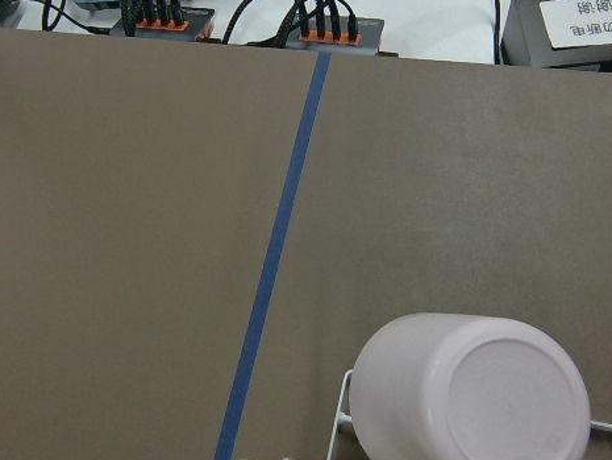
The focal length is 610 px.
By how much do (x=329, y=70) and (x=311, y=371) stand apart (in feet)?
0.727

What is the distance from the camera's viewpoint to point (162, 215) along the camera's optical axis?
0.425 m

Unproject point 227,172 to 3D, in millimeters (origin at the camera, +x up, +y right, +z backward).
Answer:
(41, -56, -432)

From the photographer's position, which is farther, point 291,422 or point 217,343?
point 217,343

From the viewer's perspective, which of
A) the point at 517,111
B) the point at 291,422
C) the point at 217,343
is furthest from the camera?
the point at 517,111

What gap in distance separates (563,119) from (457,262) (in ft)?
0.421

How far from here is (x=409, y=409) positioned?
205 millimetres

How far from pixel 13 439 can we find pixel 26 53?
0.309 m

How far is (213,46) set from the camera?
0.478 metres

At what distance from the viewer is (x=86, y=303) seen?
0.406 meters

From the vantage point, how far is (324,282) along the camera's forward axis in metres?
0.391

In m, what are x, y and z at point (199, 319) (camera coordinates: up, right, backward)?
(-0.057, -0.068, -0.392)

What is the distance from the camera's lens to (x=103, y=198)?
0.437 meters

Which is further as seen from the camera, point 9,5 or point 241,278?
point 9,5

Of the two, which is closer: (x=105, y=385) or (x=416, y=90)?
(x=105, y=385)

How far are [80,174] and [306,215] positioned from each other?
174 mm

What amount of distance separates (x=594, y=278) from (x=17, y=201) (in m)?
0.396

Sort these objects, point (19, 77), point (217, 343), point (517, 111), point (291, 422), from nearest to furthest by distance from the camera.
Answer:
point (291, 422) < point (217, 343) < point (517, 111) < point (19, 77)

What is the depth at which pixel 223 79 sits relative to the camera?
1.521 ft

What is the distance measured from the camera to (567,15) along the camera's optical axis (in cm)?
48.9

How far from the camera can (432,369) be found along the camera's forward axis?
0.204 metres

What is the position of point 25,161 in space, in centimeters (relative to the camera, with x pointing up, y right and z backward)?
(5.2, -21.4, -45.8)

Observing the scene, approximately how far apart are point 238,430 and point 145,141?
0.219 metres
